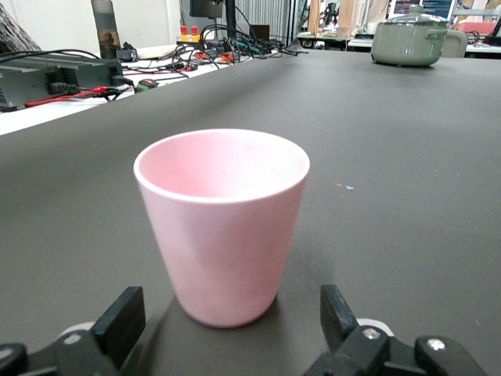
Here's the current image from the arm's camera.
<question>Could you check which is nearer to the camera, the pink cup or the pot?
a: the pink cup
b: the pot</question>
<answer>a: the pink cup</answer>
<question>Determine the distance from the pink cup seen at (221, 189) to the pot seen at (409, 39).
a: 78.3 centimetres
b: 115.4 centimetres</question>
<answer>b: 115.4 centimetres</answer>
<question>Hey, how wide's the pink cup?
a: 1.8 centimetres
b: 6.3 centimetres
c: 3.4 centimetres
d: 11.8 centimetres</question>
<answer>b: 6.3 centimetres</answer>
